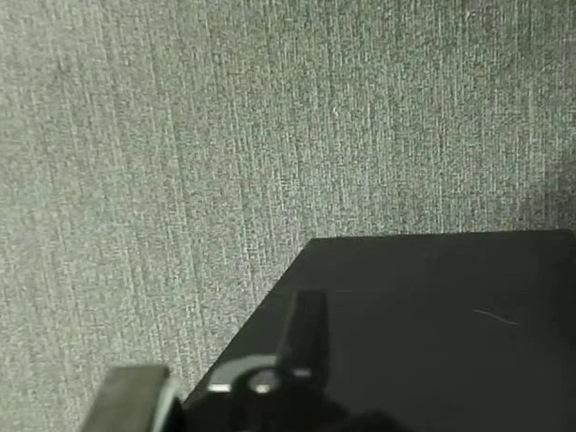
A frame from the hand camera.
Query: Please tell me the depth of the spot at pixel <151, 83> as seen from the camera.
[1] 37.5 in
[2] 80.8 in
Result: 1
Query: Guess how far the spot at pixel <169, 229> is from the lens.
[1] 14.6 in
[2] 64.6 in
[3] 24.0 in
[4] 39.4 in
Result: 4
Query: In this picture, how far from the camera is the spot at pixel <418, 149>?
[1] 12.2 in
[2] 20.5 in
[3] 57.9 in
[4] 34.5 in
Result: 4
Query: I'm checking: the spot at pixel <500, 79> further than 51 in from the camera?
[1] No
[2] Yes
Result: 1
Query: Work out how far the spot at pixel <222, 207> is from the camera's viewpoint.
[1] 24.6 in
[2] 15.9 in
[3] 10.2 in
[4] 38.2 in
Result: 4
